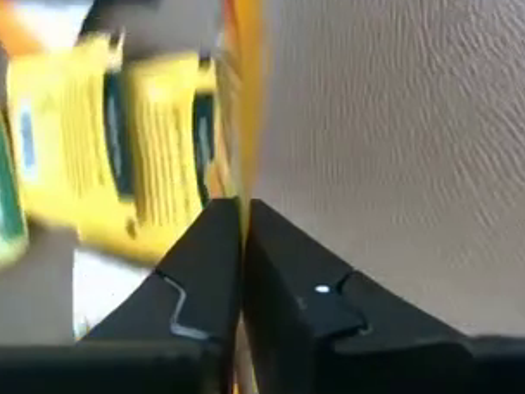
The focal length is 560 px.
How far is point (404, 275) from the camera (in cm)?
13.8
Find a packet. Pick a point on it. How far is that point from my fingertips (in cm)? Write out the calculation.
Where the fingertips would meet: at (247, 230), depth ≈ 10.9 cm
Packet: at (64, 85), depth ≈ 19.4 cm
Ahead = object depth − fingertip depth = 19.4 − 10.9 = 8.5 cm
Right of the fingertips ≈ -5.5 cm
Down from the fingertips ≈ -3.5 cm
Total distance = √(ahead² + right² + down²) = √(8.5² + (-5.5)² + (-3.5)²) = 10.7 cm
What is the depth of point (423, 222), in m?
0.134
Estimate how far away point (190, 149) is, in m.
0.169
